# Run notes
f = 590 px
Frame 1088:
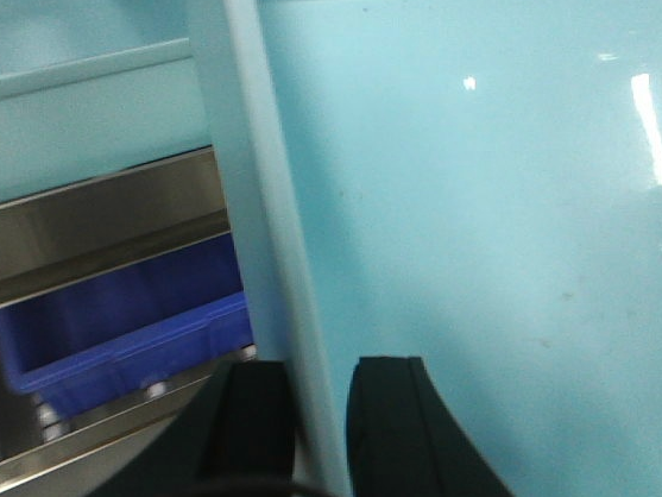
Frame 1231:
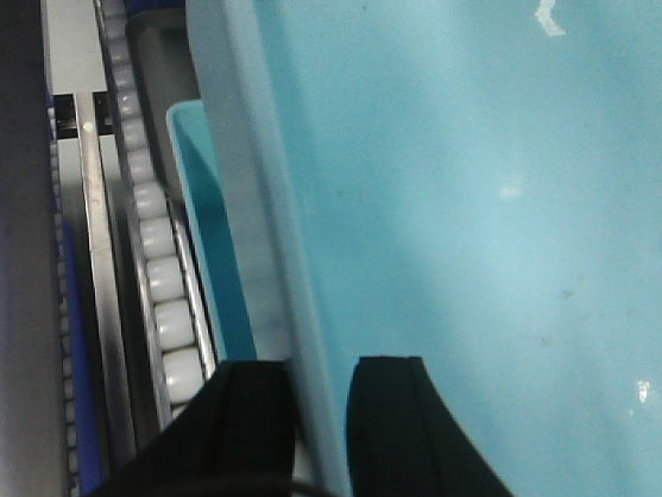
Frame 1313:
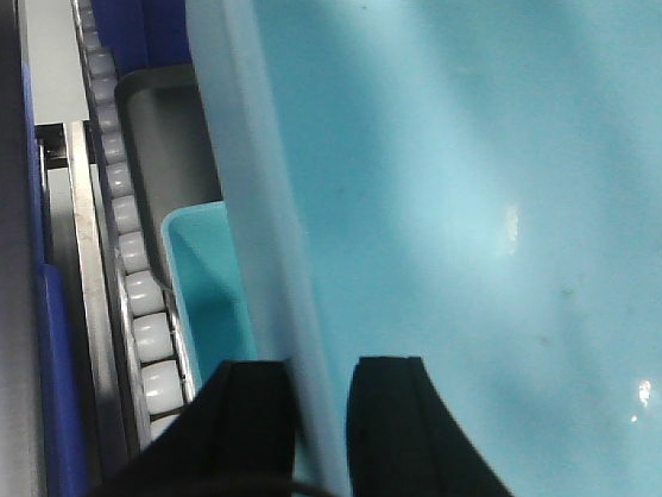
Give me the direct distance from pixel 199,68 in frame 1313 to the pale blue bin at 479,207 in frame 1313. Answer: 10.1 cm
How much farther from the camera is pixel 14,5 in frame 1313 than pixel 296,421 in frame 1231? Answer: 39.0 cm
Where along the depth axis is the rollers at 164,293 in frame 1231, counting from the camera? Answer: 41.5 cm
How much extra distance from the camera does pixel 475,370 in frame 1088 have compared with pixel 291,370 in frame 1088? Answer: 7.7 cm
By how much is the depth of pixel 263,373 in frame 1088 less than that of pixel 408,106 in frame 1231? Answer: 9.8 cm
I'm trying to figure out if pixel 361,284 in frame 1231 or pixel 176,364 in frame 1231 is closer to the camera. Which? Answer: pixel 361,284 in frame 1231
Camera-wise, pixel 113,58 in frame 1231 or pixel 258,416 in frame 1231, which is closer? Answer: pixel 258,416 in frame 1231
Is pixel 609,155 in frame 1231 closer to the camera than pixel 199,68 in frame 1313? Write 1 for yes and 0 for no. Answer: 0
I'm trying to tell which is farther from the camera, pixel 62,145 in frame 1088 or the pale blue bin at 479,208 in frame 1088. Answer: pixel 62,145 in frame 1088
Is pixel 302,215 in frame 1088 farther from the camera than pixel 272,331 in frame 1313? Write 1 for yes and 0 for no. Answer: 1
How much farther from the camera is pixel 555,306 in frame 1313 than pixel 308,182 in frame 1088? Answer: 2.7 cm
